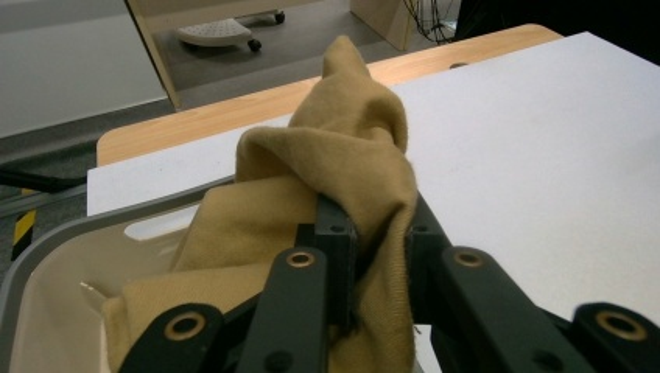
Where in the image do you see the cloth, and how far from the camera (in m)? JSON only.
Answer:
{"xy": [341, 148], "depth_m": 0.095}

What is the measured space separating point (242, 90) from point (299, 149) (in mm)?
1547

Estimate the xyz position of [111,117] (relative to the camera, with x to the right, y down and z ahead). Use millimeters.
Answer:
(-908, -289, 1391)

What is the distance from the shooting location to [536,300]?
280mm

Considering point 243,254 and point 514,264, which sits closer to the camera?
point 243,254

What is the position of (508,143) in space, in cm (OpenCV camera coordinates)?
(21.5, -5.2, 40.7)

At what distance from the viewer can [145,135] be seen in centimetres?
44.1

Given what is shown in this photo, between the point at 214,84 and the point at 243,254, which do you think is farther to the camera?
the point at 214,84

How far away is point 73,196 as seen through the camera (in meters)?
1.14

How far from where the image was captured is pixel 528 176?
1.220 ft

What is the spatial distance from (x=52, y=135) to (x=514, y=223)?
5.354 feet

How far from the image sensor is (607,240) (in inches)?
12.53

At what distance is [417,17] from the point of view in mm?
1697

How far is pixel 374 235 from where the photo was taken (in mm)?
92

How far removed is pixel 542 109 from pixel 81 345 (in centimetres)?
55.0

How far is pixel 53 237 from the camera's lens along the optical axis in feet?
0.71

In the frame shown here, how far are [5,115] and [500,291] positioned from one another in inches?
66.97

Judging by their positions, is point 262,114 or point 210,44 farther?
point 210,44

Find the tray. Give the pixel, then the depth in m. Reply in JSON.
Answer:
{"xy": [45, 288], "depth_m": 0.212}
